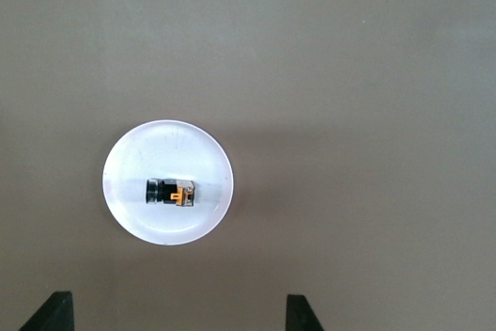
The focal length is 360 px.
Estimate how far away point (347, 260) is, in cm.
57.0
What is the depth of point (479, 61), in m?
0.497
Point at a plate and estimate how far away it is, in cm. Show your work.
Position in the image: (160, 149)
Edge pixels: (102, 182), (233, 182)
Size in pixels = 233 - 102 = 131 px
True size ≈ 18.6 cm
Depth = focal length * true size / size in pixels = 360 * 18.6 / 131 = 51.1 cm
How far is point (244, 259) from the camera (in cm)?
56.7
